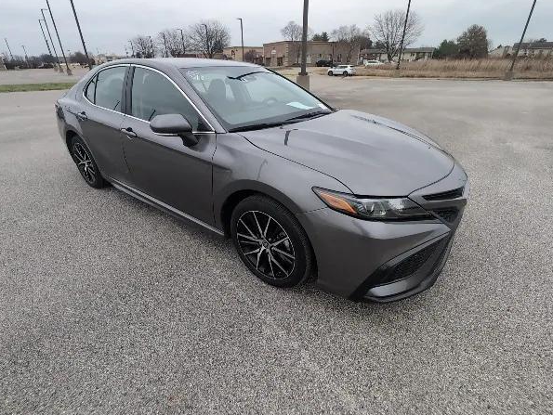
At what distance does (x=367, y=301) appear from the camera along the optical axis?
1995 millimetres

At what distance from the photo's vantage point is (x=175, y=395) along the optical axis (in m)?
1.74

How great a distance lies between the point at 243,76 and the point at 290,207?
1.82 meters

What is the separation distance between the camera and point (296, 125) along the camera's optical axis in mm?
2637

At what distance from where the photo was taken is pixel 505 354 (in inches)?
76.6

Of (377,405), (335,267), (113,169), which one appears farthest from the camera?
(113,169)

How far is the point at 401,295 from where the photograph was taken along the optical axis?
1.98 meters

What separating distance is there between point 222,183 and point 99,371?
4.48 ft

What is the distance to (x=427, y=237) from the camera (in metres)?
1.95

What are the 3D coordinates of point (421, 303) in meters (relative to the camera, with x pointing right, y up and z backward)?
(1.02, -0.67, -2.32)

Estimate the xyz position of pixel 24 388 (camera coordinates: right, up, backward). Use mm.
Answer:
(-1347, -968, -1769)

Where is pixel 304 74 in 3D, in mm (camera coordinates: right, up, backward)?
(1056, 5050, -12400)

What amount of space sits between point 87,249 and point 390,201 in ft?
8.77

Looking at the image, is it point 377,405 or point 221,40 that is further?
point 221,40

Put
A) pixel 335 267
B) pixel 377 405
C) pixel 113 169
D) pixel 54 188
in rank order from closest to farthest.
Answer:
pixel 377 405 < pixel 335 267 < pixel 113 169 < pixel 54 188

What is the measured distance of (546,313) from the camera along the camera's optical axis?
2233 mm

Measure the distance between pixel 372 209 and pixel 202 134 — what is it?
4.56ft

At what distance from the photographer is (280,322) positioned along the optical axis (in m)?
2.20

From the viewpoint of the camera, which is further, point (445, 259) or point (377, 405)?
point (445, 259)

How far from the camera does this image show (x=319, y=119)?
2.87m

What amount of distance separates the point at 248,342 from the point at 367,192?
117 cm

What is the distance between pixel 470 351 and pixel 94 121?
12.8 ft

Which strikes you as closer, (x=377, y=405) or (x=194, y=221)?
(x=377, y=405)
